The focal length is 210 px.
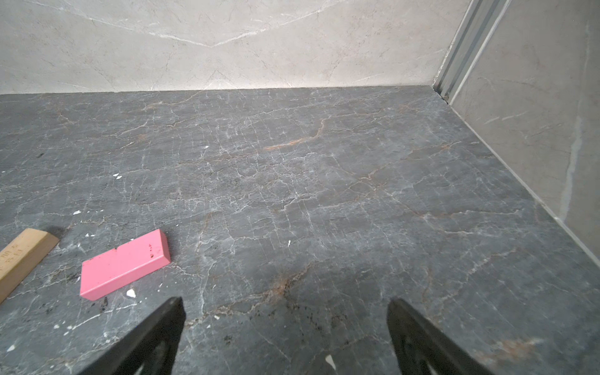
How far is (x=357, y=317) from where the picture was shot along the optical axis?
155mm

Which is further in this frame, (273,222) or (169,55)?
(169,55)

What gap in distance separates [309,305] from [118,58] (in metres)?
0.499

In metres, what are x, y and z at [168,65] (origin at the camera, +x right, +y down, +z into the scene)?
(-0.223, -0.212, 0.391)

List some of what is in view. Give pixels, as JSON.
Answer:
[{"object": "tan block", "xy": [22, 256]}]

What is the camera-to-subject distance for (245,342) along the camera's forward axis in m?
0.147

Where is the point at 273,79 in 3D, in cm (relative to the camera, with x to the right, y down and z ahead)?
(-2.9, -19.4, 40.4)

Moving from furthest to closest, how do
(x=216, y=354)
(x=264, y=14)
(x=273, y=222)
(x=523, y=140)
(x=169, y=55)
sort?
(x=169, y=55) → (x=264, y=14) → (x=523, y=140) → (x=273, y=222) → (x=216, y=354)

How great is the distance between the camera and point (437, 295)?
0.163 m

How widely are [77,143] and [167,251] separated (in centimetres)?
24.6

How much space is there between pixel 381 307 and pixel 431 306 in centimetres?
3.8

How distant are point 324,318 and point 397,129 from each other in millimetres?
256

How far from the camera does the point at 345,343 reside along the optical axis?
14.5cm

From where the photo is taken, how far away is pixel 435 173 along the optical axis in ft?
0.804

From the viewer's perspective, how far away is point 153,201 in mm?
227

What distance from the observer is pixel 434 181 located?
9.35 inches

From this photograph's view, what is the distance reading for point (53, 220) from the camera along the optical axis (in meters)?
0.213

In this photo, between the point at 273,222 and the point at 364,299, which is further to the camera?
the point at 273,222
